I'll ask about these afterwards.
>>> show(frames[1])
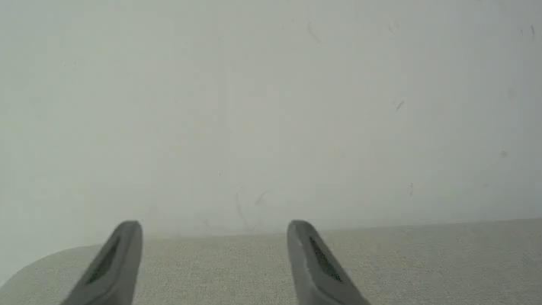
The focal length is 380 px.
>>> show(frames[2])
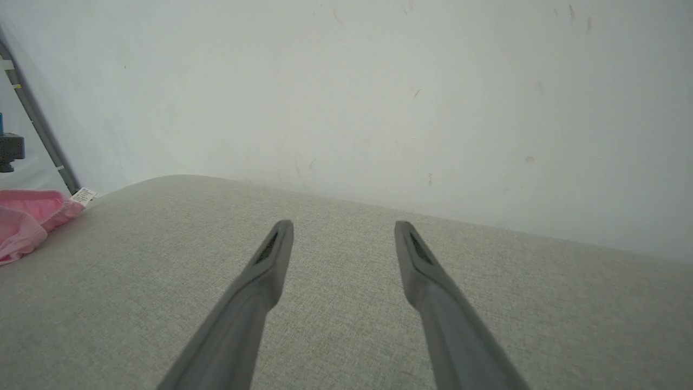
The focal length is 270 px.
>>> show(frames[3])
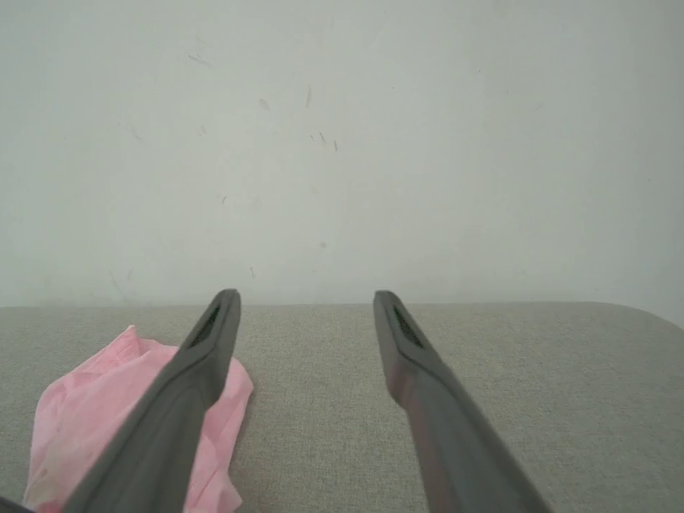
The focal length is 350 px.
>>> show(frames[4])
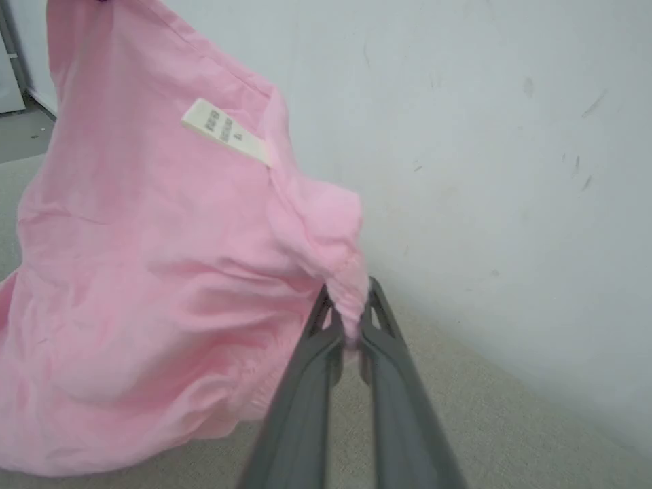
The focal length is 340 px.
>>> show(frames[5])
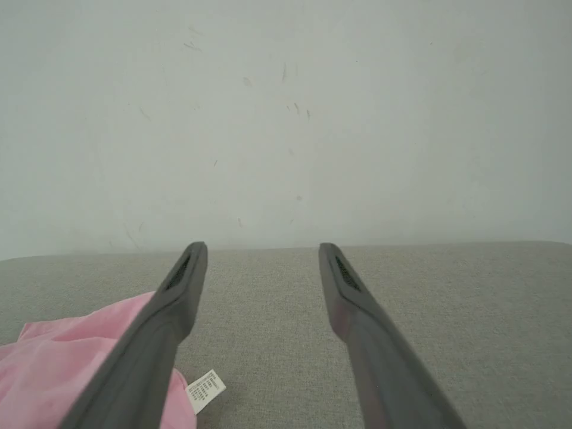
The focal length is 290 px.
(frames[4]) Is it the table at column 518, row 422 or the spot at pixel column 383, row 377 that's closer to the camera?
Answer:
The spot at pixel column 383, row 377
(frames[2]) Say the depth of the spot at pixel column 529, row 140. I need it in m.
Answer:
0.332 metres
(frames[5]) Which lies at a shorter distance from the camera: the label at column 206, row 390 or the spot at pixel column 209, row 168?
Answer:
The label at column 206, row 390
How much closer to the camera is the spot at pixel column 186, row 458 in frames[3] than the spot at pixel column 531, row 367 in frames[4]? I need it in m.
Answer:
0.377 metres
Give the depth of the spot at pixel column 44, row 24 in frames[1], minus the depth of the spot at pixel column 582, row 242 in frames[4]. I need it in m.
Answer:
0.151 metres
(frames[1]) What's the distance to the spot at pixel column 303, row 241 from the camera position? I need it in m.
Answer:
0.093 metres
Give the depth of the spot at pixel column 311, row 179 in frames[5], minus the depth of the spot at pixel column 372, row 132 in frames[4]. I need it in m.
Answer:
0.105 metres
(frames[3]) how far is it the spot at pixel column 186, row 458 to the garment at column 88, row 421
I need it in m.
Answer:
0.243 metres
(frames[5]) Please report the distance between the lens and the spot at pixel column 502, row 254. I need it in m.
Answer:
0.424 metres
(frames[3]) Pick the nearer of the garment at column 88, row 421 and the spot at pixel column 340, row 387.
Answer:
The garment at column 88, row 421
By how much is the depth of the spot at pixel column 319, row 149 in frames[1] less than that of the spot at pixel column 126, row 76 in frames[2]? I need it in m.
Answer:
0.121 metres
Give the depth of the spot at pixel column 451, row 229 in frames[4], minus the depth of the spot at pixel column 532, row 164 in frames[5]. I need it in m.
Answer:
-0.074 metres
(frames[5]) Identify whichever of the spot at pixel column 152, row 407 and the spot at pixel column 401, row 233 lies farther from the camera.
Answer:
The spot at pixel column 401, row 233
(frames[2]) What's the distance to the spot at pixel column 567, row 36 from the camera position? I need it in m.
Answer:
0.269 metres
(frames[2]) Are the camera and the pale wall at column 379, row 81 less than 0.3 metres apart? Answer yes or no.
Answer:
No
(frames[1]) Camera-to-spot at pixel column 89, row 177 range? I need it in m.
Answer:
0.572 metres
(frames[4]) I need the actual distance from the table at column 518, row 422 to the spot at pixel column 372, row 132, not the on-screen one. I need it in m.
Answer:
0.376 metres
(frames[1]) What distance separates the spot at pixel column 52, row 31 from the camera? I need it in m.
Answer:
0.495 metres
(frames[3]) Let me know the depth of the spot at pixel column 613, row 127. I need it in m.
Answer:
0.489 metres
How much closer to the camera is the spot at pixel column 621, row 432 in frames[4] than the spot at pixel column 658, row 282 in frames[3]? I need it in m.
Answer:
0.185 metres
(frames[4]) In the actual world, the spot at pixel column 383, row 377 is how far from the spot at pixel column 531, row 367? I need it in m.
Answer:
0.488 metres
